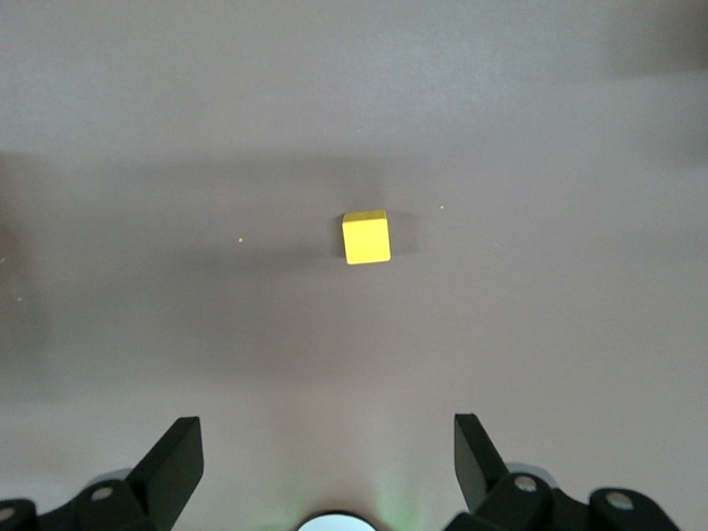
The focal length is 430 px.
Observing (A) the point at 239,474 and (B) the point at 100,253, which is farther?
(A) the point at 239,474

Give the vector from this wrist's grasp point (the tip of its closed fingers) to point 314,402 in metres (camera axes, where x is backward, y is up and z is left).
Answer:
(-0.442, -0.131, 0.049)

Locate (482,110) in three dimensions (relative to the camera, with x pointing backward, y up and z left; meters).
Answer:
(-0.469, 0.173, -0.139)

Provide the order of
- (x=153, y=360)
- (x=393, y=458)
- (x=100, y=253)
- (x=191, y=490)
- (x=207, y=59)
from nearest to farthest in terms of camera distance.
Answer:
(x=191, y=490)
(x=207, y=59)
(x=100, y=253)
(x=153, y=360)
(x=393, y=458)

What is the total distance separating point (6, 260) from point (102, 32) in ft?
1.032

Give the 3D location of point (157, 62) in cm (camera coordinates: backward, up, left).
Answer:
(-46.2, 22.3, 21.7)

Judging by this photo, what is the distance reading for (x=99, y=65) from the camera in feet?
1.522

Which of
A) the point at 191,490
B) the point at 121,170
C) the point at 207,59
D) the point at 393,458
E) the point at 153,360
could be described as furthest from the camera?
the point at 393,458

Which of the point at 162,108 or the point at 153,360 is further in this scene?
the point at 153,360

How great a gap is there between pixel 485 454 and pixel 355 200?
1.347 ft

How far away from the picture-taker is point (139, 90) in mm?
471

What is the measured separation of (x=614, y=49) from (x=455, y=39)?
0.167 meters

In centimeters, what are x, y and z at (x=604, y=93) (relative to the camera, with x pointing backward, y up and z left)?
(-45.9, 18.8, -26.8)

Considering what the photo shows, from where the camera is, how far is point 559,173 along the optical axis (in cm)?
48.9

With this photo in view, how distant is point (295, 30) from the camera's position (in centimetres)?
44.8

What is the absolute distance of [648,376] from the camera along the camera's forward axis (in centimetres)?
57.7

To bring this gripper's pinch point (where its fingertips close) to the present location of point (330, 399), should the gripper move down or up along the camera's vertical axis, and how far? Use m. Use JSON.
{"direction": "down", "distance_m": 0.127}

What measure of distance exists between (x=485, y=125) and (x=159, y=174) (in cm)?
37.9

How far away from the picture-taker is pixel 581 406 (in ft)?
1.955

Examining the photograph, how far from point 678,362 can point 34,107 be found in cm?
85.8

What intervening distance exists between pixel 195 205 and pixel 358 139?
0.211 metres

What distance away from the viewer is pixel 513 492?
0.330 ft

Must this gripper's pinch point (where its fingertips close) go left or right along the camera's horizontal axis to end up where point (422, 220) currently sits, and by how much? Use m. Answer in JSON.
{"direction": "right", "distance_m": 0.089}

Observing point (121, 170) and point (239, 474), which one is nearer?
point (121, 170)

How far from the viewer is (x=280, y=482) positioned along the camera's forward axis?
0.659 meters

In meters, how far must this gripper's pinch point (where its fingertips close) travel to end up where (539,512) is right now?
0.087

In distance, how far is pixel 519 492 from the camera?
100mm
